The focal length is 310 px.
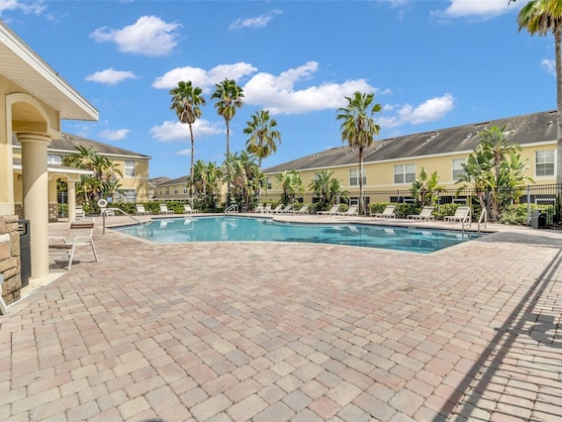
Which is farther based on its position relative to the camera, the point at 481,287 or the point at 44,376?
the point at 481,287

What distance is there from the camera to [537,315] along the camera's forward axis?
4336 mm

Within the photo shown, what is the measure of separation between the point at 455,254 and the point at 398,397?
24.4 ft

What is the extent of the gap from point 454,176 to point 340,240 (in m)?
16.1

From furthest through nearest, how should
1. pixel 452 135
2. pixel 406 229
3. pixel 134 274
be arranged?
1. pixel 452 135
2. pixel 406 229
3. pixel 134 274

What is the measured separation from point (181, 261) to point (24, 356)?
4.96 meters

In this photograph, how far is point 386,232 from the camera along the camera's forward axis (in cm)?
1779

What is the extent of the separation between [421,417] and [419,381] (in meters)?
0.49

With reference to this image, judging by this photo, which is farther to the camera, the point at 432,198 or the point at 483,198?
the point at 432,198

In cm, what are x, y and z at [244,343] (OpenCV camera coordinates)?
(-41, 151, 360)

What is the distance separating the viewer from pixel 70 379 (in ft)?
9.41

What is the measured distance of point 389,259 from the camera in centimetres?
827

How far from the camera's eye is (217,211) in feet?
116

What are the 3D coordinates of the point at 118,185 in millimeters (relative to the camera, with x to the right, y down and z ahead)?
(-17078, -2660, 32859)

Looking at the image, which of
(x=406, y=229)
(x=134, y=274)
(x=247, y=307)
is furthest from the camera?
(x=406, y=229)

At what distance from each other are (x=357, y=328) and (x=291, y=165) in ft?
127

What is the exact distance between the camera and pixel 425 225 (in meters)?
18.3

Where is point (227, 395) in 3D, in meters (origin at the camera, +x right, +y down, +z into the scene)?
(-0.45, 1.55, 2.63)

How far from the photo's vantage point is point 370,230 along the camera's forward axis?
18.8 metres

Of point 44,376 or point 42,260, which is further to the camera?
point 42,260

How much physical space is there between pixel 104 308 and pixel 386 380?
4064mm

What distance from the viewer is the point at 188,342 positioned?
3617 mm

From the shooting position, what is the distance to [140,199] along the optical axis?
38919mm
